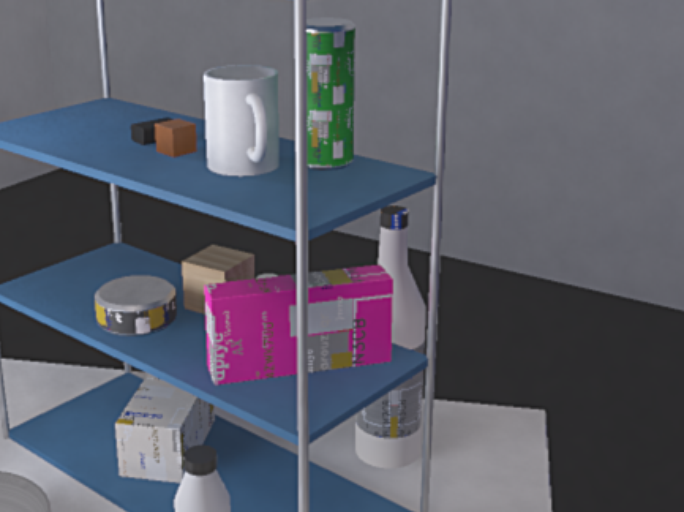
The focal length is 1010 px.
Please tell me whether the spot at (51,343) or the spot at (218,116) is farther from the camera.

the spot at (51,343)

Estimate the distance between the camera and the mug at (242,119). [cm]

90.5 centimetres

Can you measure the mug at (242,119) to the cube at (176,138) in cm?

9.8 centimetres

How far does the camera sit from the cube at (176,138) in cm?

97.1 centimetres

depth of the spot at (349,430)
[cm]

124.5 centimetres

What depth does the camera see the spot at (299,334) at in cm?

82.4 centimetres

